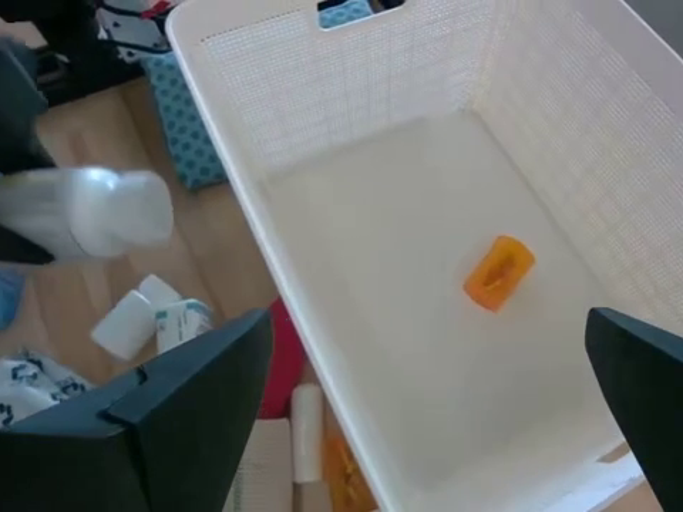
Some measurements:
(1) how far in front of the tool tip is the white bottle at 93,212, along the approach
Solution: roughly 18.2 centimetres
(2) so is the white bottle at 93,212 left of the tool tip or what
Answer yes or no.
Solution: yes
